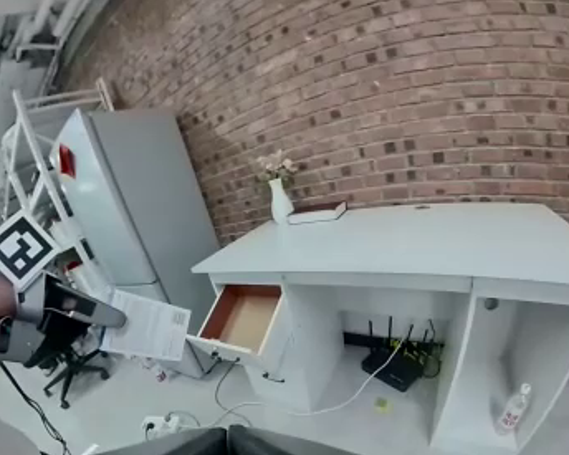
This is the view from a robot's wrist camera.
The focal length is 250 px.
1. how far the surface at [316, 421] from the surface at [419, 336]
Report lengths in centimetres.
About 62.2 centimetres apart.
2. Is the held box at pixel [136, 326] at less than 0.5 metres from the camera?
yes
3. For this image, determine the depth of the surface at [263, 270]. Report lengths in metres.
It's roughly 0.747 metres from the lens.
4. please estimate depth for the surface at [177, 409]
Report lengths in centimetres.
Depth: 102.6 centimetres.
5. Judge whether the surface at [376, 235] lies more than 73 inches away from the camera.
no
